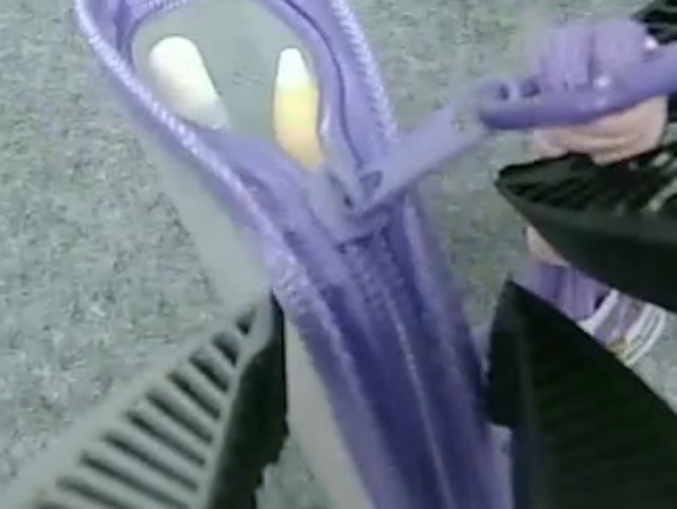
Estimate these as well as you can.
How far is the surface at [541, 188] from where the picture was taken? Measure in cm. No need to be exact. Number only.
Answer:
13
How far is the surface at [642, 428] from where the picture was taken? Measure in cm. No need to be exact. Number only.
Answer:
10
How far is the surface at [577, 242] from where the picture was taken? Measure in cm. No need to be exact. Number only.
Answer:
12
